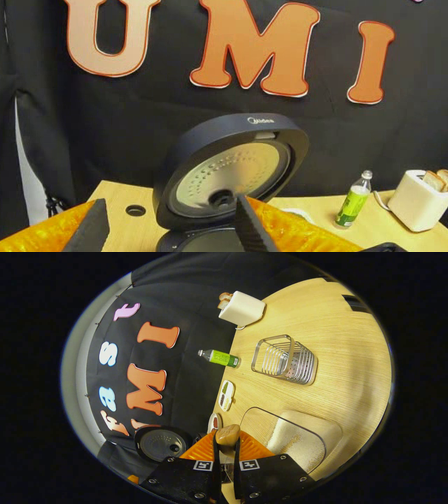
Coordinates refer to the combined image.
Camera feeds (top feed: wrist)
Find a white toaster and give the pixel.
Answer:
[421,199]

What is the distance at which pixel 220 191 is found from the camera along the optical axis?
428 mm

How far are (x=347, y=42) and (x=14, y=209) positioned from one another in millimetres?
1430

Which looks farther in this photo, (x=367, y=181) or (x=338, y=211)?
(x=338, y=211)

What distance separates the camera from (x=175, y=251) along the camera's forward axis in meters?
0.381

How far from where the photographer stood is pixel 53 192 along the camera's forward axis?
989 millimetres

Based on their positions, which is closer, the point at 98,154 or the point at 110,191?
the point at 110,191

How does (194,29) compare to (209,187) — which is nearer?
(209,187)

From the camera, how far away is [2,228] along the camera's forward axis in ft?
2.452

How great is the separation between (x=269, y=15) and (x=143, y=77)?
440 millimetres

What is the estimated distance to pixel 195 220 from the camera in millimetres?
424

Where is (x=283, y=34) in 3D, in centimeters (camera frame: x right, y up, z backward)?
(18.4, 29.5, -75.5)

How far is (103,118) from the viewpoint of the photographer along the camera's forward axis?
0.868 metres

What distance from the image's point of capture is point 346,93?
0.849m

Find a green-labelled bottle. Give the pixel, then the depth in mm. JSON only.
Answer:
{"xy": [353, 199], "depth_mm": 683}

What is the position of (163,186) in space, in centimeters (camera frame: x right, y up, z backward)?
(-7.5, -9.3, -34.6)

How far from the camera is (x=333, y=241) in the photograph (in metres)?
0.103

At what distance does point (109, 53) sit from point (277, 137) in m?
0.650

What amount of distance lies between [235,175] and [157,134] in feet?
1.690
